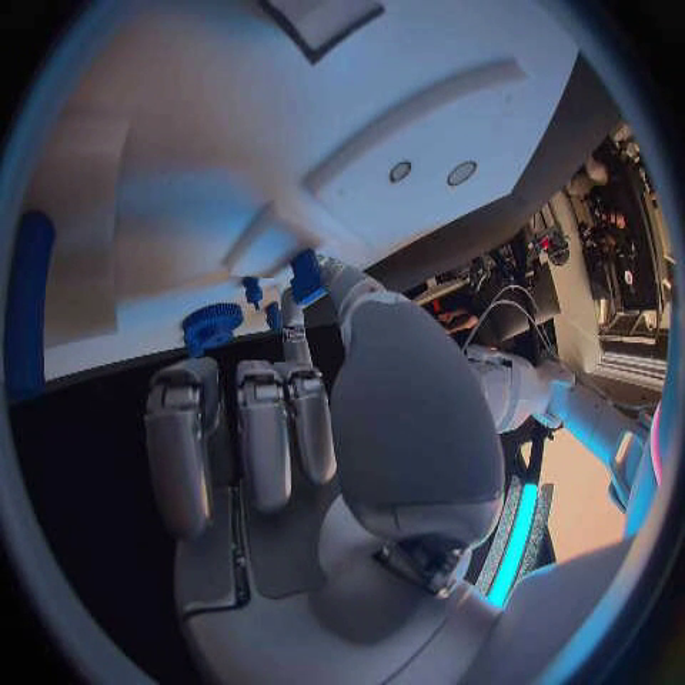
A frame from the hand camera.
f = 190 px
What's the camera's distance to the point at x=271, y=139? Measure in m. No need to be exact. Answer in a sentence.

Along the camera's viewing axis, the point at x=271, y=139 is 0.05 m out.

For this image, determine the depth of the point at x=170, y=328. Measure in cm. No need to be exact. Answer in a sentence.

The range from the camera to the point at x=170, y=328 is 14 cm.

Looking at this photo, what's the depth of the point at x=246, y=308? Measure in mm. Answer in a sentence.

The distance from the camera to the point at x=246, y=308 is 197 mm.

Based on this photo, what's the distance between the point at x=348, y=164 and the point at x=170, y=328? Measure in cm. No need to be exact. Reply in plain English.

Straight-line distance, the point at x=348, y=164 to the point at x=170, y=328: 19 cm.

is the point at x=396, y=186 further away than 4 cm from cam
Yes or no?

Yes.

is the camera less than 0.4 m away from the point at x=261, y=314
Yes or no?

Yes.

